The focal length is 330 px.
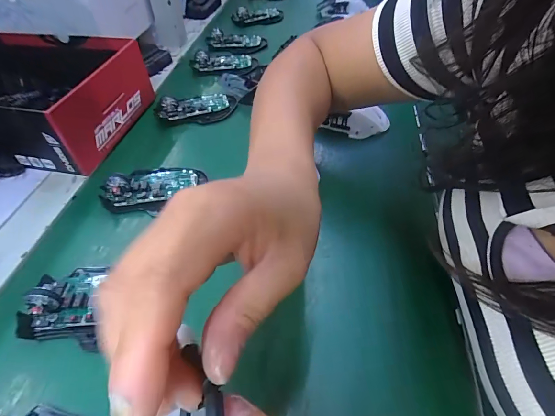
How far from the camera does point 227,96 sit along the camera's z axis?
0.49m

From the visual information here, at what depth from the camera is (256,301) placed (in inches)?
5.55

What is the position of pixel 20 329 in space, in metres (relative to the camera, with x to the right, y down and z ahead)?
(-0.207, 0.097, 0.260)

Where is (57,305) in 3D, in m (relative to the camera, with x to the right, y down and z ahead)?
(-0.185, 0.082, 0.272)

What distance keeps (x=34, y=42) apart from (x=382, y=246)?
576 millimetres

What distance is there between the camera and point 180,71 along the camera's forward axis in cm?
57.1

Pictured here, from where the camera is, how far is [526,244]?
0.18 m

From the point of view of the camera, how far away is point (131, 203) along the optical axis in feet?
1.17

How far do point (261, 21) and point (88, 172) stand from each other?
51.1cm

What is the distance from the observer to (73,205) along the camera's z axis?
375mm

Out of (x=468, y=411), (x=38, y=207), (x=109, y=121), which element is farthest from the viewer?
(x=109, y=121)

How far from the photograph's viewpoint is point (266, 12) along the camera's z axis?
28.44 inches

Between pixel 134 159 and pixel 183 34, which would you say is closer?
pixel 134 159

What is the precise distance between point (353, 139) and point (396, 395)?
294 millimetres

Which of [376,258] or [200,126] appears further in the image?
[200,126]

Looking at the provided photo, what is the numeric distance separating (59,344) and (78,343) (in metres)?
0.01

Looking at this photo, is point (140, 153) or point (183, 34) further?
point (183, 34)

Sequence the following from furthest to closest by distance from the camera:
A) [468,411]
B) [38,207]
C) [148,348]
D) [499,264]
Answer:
[38,207] → [468,411] → [499,264] → [148,348]

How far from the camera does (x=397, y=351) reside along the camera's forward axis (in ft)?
0.87

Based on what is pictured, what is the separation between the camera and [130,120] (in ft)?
1.53

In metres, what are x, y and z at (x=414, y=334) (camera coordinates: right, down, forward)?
(0.112, 0.104, 0.268)

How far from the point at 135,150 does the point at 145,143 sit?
1.8 cm

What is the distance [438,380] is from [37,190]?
1.506 ft
